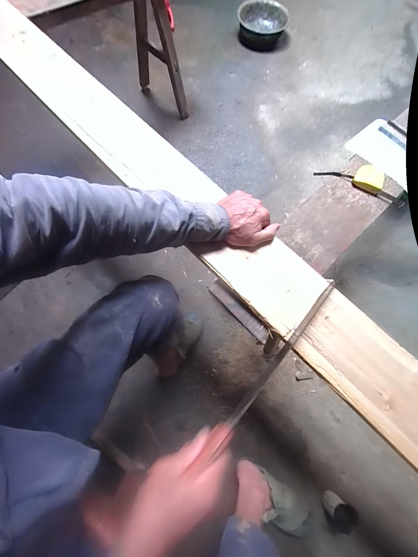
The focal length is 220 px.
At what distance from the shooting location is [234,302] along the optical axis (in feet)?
1.355

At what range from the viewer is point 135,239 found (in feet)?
1.040

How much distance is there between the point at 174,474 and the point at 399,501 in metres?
0.864

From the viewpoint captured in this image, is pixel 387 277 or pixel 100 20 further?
pixel 100 20

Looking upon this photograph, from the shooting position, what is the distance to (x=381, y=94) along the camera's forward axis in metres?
1.385

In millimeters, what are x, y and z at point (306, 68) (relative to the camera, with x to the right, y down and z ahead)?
(622, -1335, 1427)

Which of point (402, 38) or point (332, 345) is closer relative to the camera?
point (332, 345)

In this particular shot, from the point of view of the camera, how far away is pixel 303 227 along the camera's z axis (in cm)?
46.9

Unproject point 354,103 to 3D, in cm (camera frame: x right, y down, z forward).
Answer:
(87.7, -105.8, 135.6)

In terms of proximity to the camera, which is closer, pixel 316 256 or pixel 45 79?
pixel 316 256

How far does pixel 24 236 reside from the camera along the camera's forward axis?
22.3 centimetres

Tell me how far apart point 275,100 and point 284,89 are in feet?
0.423

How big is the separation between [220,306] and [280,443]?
0.506m

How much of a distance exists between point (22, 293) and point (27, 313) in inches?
3.30

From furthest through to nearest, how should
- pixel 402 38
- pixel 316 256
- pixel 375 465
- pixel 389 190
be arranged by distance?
pixel 402 38, pixel 375 465, pixel 389 190, pixel 316 256

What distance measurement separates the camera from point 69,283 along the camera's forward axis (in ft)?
2.899

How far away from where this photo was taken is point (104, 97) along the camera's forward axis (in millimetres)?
538

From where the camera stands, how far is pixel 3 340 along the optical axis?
86.0 cm

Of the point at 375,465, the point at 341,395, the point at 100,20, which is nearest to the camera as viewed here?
the point at 341,395

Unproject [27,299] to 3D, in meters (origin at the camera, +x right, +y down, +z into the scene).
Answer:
(-0.689, 0.080, 0.853)

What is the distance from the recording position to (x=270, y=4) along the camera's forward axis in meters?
1.505

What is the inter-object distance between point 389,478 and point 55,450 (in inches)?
37.16

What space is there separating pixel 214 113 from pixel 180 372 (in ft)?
4.384
